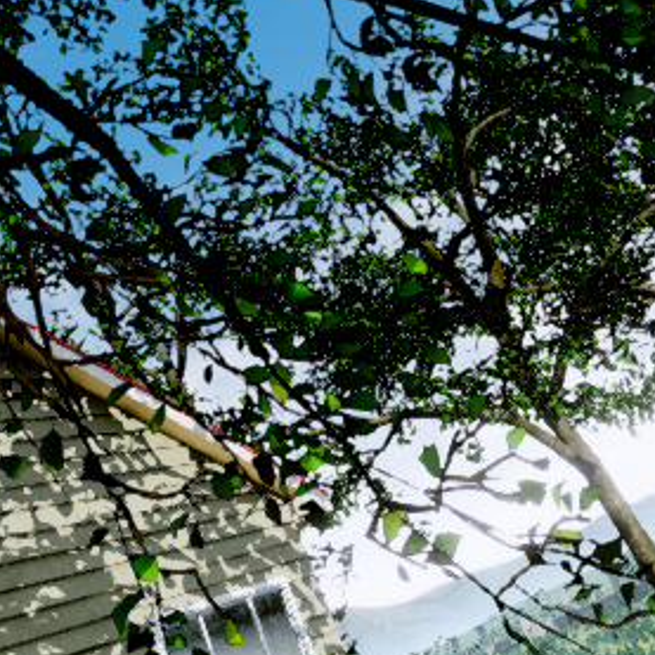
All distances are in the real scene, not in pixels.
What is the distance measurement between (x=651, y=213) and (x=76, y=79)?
65.1ft

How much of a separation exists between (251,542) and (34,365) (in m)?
3.31

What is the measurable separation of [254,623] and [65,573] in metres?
2.34

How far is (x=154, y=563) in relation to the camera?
240cm

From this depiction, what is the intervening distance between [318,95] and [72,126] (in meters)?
1.08

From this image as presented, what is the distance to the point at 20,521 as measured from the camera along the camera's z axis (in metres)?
7.84

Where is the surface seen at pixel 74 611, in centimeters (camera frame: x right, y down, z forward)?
(-242, 280, 768)

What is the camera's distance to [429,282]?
24446mm

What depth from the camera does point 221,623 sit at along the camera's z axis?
8.70m

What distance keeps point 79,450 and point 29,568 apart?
57.2 inches

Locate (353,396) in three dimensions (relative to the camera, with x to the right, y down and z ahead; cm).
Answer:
(11, 26, 275)

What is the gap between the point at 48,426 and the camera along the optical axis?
863cm

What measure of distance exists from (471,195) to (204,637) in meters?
15.5

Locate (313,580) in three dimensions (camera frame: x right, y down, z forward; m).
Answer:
(-0.12, 3.32, 9.86)

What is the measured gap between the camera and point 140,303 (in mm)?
2395

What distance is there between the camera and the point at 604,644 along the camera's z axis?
94.0 feet

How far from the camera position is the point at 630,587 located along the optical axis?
9.10 feet

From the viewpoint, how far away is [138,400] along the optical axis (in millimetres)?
9270
